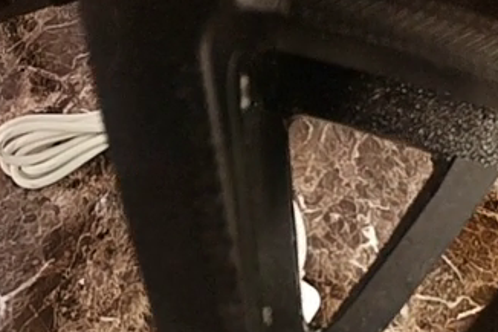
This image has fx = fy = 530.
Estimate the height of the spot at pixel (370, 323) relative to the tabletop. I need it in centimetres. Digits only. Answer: 22.0
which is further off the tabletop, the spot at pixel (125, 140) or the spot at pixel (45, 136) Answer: spot at pixel (125, 140)
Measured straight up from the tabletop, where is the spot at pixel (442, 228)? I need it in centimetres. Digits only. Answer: 23.4
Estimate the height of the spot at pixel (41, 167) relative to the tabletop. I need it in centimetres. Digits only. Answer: 1.8
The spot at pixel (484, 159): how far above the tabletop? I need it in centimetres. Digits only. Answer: 24.4
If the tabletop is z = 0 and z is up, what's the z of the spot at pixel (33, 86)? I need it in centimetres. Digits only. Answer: 0.0
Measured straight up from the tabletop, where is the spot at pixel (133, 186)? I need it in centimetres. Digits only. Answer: 29.0
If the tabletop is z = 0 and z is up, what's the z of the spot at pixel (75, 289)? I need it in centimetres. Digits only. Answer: 0.0
